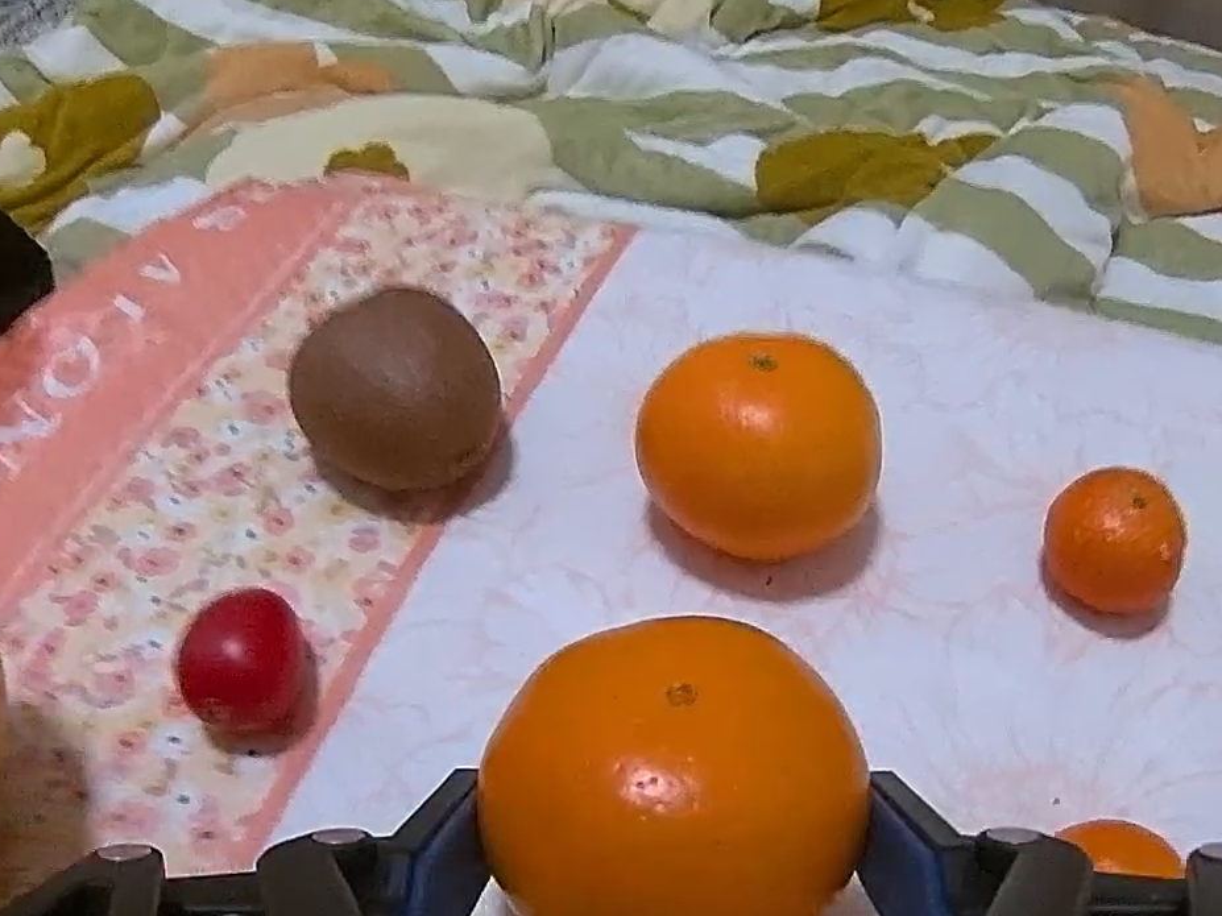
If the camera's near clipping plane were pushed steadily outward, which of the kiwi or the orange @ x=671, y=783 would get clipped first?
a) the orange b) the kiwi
a) the orange
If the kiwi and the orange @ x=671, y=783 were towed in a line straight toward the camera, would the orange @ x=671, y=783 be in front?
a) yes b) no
a) yes
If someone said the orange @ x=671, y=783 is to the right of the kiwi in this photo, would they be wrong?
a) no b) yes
a) no
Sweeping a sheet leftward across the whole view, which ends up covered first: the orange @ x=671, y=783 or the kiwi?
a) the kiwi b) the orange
b) the orange
